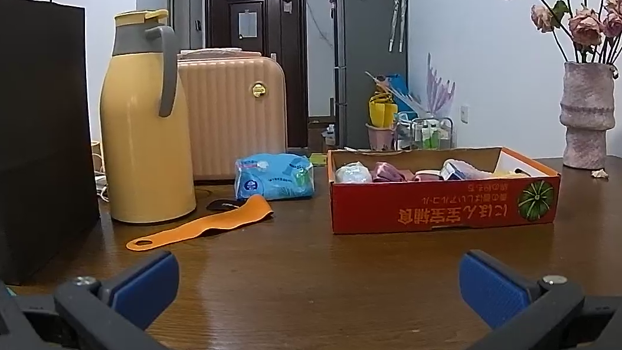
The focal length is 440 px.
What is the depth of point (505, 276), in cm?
11.6
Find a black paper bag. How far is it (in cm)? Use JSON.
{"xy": [4, 136], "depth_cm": 38.9}
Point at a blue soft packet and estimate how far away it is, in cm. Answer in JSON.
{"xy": [273, 176], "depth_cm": 72.4}
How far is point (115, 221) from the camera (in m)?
0.61
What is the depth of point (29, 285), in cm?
39.3
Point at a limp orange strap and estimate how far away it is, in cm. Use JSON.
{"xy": [205, 225], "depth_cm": 59.7}
